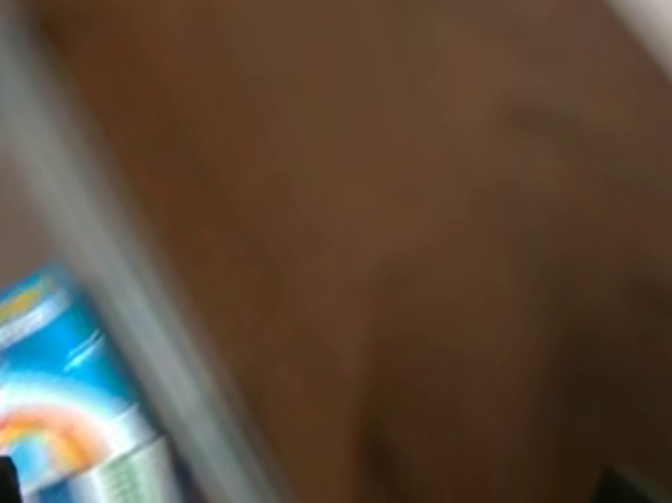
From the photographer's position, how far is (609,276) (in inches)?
12.19

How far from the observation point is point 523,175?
31.4cm

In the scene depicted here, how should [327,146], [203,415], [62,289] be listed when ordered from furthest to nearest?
[327,146] > [203,415] > [62,289]

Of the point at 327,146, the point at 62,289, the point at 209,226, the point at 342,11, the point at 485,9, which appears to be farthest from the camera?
the point at 485,9

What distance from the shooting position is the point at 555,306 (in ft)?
0.978

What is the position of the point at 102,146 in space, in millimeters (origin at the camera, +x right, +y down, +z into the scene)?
(-92, -41, 266)

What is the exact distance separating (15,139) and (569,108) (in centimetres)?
24.7

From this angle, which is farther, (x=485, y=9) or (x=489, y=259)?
(x=485, y=9)

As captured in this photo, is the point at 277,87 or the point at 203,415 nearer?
the point at 203,415

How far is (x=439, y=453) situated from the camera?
266 millimetres

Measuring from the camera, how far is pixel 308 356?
0.263 m

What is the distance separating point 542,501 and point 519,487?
11 millimetres

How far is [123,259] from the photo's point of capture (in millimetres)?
255

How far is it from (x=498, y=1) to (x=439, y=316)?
0.164 meters

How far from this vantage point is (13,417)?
196mm

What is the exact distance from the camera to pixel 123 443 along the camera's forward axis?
20.7 cm

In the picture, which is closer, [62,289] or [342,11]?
[62,289]

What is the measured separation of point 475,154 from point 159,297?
15.2 centimetres

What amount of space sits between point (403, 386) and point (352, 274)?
0.049m

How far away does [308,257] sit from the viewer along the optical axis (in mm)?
275

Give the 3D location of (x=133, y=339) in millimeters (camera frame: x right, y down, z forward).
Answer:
(-75, 33, 248)

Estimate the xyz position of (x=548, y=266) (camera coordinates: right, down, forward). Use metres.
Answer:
(0.093, 0.007, 0.303)

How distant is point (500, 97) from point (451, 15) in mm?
46
